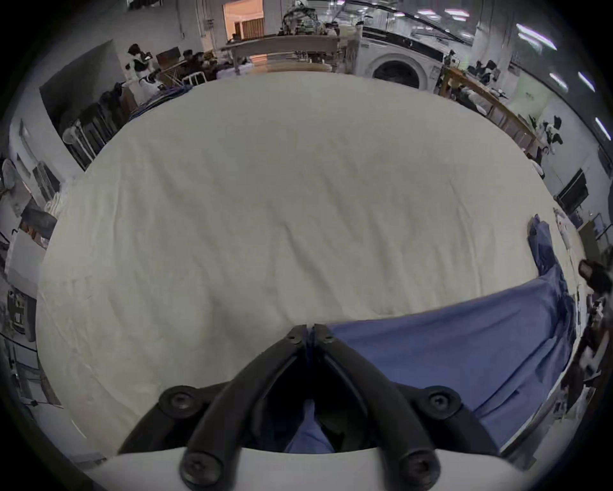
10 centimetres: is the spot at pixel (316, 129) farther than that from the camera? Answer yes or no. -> yes
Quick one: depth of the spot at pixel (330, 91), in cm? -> About 36.1 centimetres from the camera.
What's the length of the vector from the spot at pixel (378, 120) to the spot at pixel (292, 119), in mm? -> About 168 millimetres apart.
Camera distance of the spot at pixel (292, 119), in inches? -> Its depth is about 10.6 inches.
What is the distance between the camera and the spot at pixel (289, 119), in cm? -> Depth: 27.0 centimetres.
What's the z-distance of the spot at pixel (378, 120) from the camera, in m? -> Estimated at 0.286 metres.
